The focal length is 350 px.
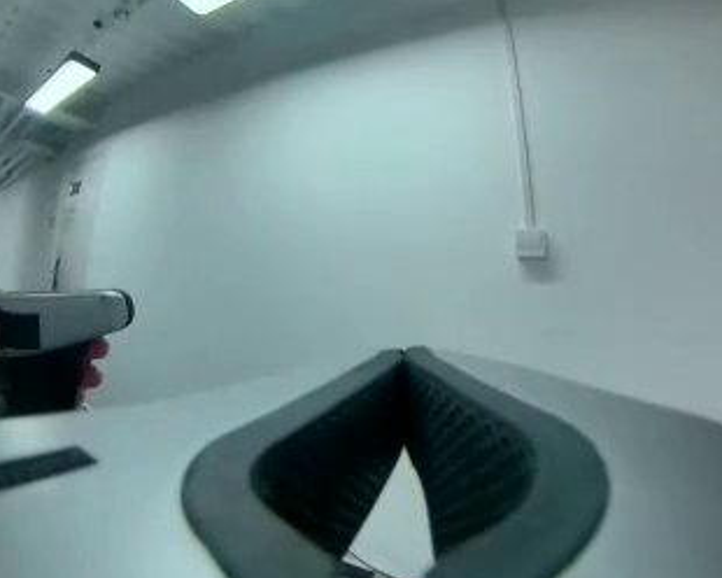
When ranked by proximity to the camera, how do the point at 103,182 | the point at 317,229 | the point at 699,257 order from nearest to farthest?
the point at 699,257 → the point at 317,229 → the point at 103,182

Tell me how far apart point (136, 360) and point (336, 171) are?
67.13 inches

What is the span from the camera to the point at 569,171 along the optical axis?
0.971m

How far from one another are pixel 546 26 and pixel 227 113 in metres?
1.707

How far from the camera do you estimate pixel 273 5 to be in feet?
5.103

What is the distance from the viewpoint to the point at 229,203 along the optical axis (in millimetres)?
1702

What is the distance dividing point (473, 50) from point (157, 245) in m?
2.019

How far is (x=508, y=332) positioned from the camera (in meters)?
1.081

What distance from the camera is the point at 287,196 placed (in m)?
1.517

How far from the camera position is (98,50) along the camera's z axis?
1.928 meters

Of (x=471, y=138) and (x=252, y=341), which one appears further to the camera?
(x=252, y=341)

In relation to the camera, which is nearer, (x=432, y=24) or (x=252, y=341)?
(x=432, y=24)

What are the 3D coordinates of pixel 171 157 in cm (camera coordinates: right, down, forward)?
(-123.4, -76.5, 201.5)

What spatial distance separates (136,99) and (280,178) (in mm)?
2029

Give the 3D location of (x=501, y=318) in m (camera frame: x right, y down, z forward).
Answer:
(0.439, 0.107, 1.090)

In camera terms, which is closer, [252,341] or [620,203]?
[620,203]

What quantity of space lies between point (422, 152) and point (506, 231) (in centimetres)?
43.1

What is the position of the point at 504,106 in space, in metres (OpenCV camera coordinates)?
(0.513, -0.629, 1.064)

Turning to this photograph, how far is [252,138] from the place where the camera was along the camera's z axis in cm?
165.5

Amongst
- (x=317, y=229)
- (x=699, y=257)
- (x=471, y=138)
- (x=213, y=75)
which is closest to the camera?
(x=699, y=257)

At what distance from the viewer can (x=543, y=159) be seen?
39.68 inches

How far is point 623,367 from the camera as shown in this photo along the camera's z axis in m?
0.916

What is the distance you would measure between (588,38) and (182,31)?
7.793 ft
